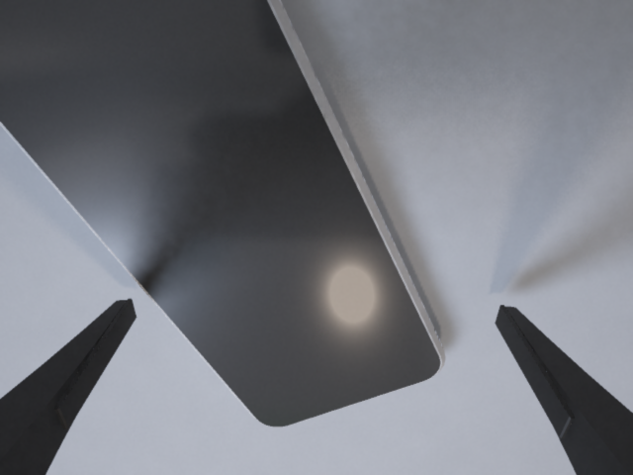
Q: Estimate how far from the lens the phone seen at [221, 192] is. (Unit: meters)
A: 0.099 meters
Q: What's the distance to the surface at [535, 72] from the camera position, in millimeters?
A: 93 millimeters
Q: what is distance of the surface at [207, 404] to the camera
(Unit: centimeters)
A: 14.8 centimeters
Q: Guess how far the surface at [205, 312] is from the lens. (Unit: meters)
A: 0.117 meters
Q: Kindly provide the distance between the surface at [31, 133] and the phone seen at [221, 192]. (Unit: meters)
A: 0.044 meters
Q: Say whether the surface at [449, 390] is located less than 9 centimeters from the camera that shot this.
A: no
